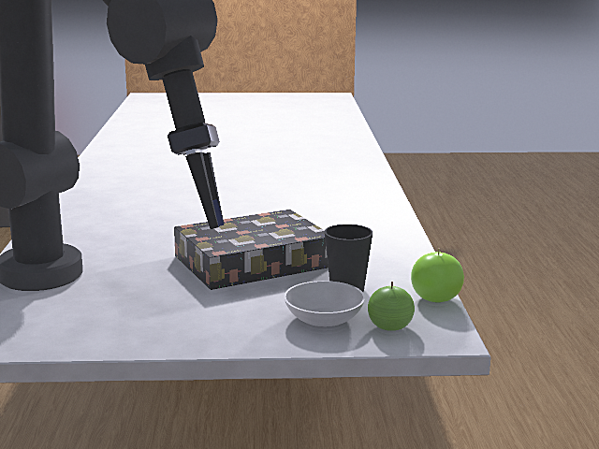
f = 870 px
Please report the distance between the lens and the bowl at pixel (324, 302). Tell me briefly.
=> Maybe 1.28 m.
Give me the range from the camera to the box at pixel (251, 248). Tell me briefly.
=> Around 1.37 m.
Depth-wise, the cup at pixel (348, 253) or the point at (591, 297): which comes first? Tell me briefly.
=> Going with the cup at pixel (348, 253).
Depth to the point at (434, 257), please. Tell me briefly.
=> 1.29 m or so.
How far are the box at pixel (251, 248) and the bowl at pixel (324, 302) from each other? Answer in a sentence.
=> That's roughly 0.16 m.
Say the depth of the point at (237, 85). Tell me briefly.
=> About 2.96 m.
